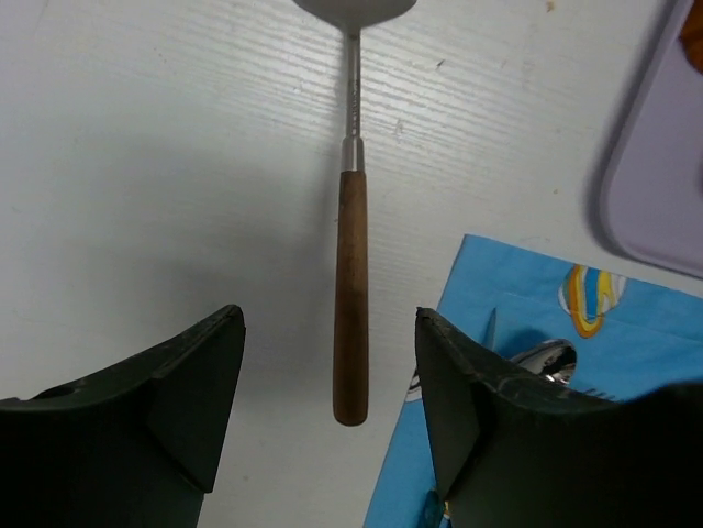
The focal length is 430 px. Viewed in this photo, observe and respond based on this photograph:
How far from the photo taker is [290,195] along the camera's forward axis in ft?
0.67

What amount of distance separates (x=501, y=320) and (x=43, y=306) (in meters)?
0.23

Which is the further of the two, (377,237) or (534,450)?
(377,237)

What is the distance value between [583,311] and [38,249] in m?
0.28

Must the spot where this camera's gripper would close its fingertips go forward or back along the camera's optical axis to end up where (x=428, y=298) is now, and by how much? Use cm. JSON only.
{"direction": "forward", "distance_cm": 7.7}

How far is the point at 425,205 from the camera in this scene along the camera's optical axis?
212mm

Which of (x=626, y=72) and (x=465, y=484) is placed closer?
(x=465, y=484)

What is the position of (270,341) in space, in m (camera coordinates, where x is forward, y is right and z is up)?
(0.224, -0.038, -0.038)

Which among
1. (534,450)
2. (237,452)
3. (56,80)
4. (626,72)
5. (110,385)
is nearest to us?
(534,450)

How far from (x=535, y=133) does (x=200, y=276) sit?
0.582 feet

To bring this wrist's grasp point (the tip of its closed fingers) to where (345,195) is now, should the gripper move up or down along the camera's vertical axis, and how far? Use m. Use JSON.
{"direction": "up", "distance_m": 0.046}

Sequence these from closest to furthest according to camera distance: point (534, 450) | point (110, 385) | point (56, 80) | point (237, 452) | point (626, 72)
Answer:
point (534, 450) < point (110, 385) < point (56, 80) < point (626, 72) < point (237, 452)

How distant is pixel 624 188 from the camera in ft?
0.71

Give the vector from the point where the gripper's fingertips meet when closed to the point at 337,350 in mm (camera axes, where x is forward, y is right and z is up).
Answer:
(18, 3, -15)

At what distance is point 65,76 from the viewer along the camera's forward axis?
181mm

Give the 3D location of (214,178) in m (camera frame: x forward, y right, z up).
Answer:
(0.199, -0.059, 0.041)

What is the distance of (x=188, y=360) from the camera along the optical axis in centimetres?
10.0

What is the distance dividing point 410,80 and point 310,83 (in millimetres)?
46

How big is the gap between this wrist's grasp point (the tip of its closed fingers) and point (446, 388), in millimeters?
57

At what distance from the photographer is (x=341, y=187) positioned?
17.9cm

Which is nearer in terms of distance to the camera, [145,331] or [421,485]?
[145,331]

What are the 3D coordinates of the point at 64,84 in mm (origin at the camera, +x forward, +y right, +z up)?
(182, -119, 79)

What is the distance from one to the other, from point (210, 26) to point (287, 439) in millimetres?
209

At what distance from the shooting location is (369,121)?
0.20 m

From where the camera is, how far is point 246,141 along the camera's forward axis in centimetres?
19.6

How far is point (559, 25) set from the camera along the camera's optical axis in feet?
0.64

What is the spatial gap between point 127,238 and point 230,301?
5.6 cm
